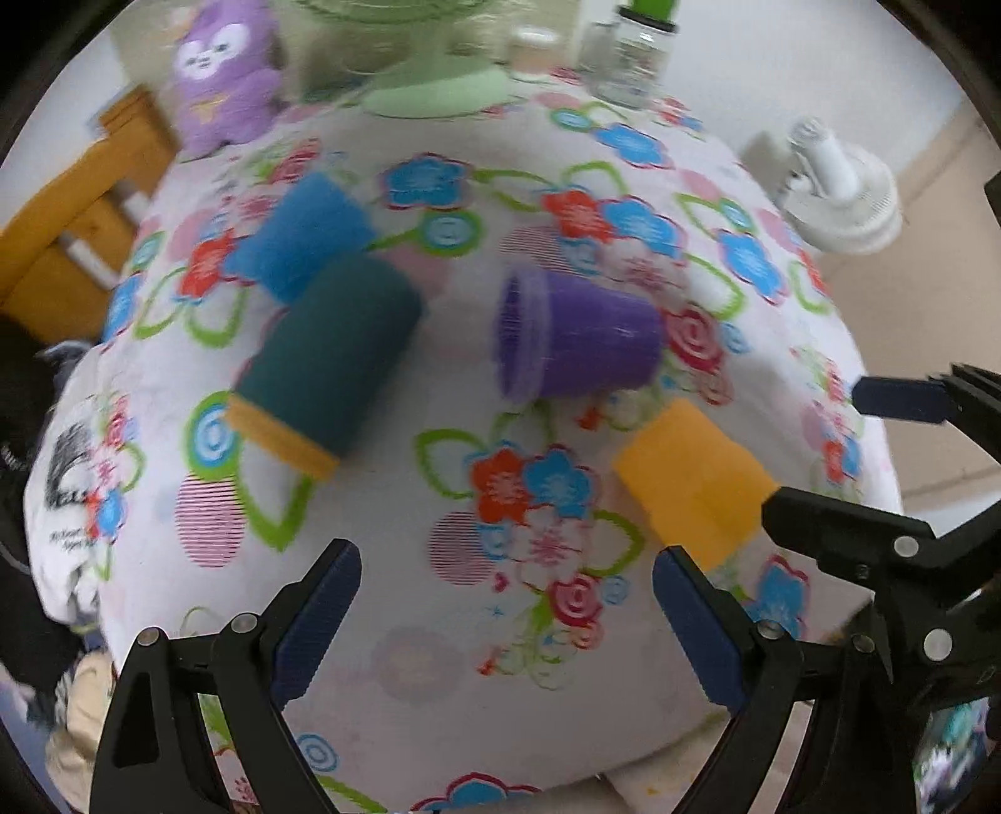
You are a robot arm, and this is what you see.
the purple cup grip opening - 0.057 m
